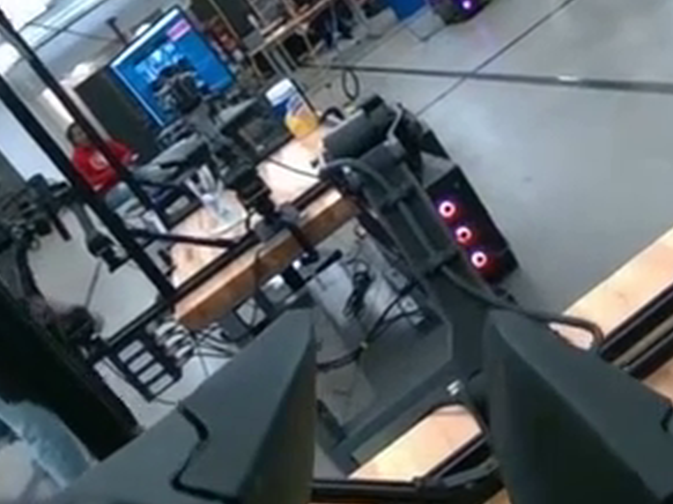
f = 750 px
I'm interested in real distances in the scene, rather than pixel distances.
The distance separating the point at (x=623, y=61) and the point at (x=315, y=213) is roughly 2.6 m.
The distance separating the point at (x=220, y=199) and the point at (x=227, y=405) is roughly 2.4 m.
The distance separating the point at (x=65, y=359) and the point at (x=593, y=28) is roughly 4.5 m.
